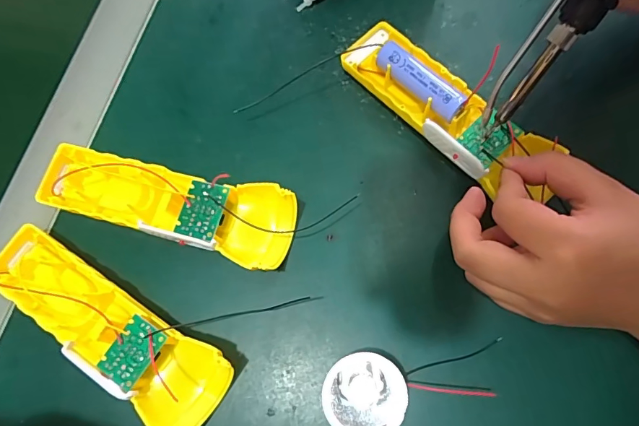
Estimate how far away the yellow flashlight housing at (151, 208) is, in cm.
25.8
